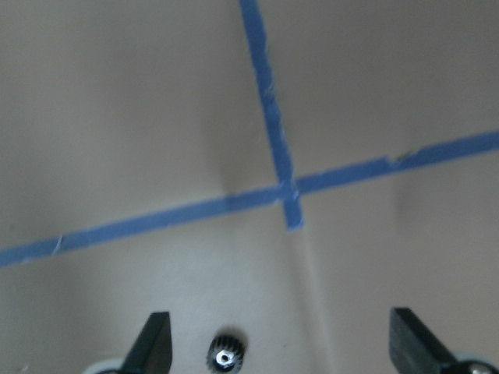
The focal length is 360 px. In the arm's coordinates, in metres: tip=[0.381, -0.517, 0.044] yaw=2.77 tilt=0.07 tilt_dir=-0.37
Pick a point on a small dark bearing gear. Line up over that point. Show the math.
Small dark bearing gear: pixel (226, 354)
Going straight down, the gripper lands at: (278, 278)
Gap right in the picture ≈ -0.031 m
Gap up in the picture ≈ -0.047 m
Picture right, in the arm's axes = (cos(yaw), sin(yaw)) = (cos(2.77), sin(2.77)) = (-0.932, 0.363)
Picture up, in the arm's axes = (-sin(yaw), cos(yaw)) = (-0.363, -0.932)
Move = gap right · picture right + gap up · picture up = -0.031 · (-0.932, 0.363) + (-0.047) · (-0.363, -0.932) = (0.046, 0.033) m
New position = tip + move = (0.381, -0.517) + (0.046, 0.033) = (0.427, -0.484) m
Length of the move = √(0.046² + 0.033²) = 0.057 m
Lined up to begin with (within 0.02 m)? 0.057 ≥ 0.02, so no
